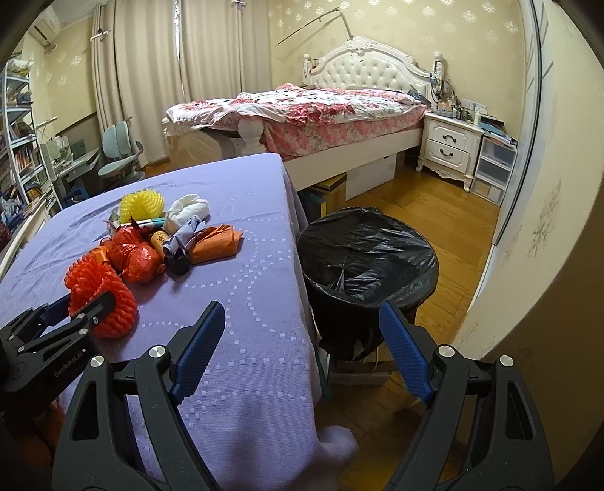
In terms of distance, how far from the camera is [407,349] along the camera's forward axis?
0.245 feet

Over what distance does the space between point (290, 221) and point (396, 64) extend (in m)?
2.51

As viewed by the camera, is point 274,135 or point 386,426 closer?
point 386,426

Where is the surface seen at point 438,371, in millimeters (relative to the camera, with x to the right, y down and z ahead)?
(45, 43, 60)

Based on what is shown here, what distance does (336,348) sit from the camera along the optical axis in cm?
42.0

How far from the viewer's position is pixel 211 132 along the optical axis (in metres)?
1.02

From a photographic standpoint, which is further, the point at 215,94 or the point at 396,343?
the point at 215,94

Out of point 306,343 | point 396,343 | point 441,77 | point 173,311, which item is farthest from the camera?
point 441,77

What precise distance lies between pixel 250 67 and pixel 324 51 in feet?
3.52

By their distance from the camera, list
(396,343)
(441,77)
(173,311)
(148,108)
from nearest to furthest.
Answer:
(396,343)
(173,311)
(441,77)
(148,108)

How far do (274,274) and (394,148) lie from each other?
5.357 ft

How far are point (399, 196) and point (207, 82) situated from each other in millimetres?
2735

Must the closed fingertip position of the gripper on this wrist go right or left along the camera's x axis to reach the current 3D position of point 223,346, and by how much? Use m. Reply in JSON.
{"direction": "left", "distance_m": 0.058}

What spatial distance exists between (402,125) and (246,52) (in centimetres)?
257.9

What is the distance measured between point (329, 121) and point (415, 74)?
1635mm

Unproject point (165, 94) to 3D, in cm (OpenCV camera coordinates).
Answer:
(-168.8, -183.3, 204.6)

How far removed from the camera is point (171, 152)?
1.95 metres

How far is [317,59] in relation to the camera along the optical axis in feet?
7.91

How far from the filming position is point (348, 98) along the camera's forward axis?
48.82 inches

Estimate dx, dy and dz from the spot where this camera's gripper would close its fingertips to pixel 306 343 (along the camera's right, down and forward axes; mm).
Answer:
(1, 32, 22)

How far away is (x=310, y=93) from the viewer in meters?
1.56

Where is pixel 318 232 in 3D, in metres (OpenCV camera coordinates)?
(0.031, -0.024, 0.477)

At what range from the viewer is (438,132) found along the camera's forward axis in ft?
5.02

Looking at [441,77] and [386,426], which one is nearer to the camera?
[386,426]

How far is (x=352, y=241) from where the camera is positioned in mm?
497

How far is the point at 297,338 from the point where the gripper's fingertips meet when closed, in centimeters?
3.7

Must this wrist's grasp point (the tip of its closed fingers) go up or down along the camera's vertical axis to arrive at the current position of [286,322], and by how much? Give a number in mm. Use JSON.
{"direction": "down", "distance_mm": 20}
